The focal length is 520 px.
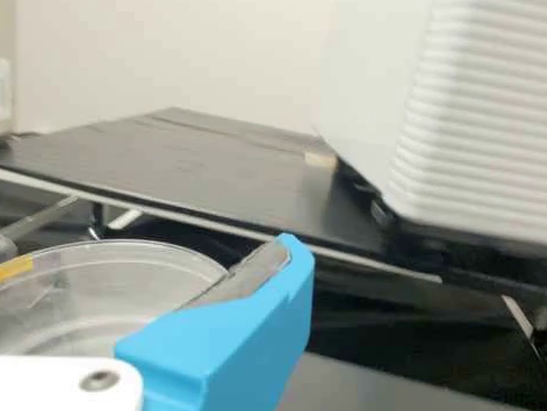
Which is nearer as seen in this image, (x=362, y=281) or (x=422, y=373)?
(x=422, y=373)

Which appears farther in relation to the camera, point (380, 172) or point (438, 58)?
point (380, 172)

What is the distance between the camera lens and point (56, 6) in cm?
107.5

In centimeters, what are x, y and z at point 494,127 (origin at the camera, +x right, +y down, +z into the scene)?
(12.6, -4.5, 30.3)

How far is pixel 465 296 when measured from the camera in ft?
2.440

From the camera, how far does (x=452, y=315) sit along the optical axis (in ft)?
2.247

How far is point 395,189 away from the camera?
331mm

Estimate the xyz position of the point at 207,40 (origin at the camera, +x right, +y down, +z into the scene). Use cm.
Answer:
(-13.2, -33.1, 104.1)

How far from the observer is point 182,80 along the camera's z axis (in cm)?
107.0

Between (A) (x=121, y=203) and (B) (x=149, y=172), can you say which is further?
(B) (x=149, y=172)

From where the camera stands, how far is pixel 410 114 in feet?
1.055

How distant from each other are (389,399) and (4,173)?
0.353 meters

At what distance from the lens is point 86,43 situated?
1.084m

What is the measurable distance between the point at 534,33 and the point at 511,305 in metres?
0.537

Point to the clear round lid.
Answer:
(144, 268)

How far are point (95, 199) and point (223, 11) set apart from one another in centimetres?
71.3

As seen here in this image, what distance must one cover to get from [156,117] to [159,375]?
0.803 m

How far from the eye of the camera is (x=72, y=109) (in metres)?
1.130
